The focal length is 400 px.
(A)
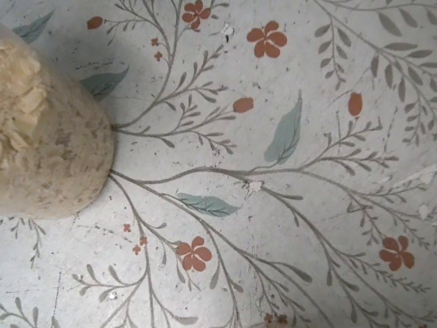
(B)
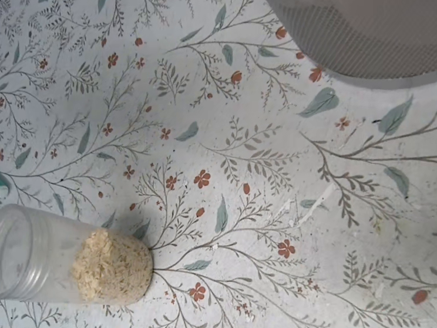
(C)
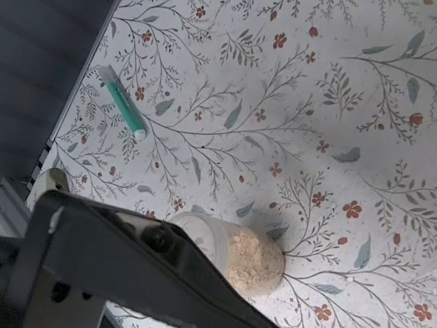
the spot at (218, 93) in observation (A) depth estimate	0.188 m.
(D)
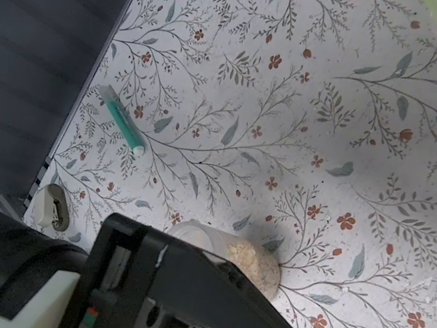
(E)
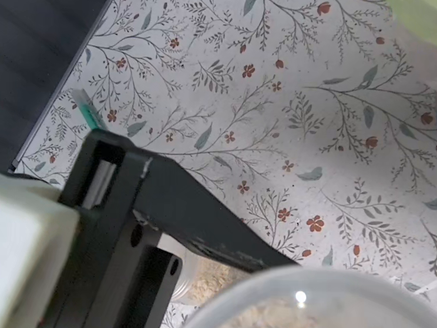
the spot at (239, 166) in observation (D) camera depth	0.462 m.
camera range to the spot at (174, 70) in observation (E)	0.552 m.
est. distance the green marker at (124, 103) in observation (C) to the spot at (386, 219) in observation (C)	0.377 m.
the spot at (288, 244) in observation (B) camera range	0.304 m.
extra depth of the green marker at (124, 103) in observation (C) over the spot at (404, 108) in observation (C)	0.210 m.
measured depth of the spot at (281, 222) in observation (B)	0.313 m.
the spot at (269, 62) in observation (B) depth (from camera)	0.367 m.
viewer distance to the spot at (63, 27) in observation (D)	0.663 m.
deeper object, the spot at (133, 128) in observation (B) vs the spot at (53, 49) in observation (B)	The spot at (53, 49) in observation (B).
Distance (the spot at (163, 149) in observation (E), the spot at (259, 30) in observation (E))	0.178 m.
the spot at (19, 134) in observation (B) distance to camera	0.546 m.
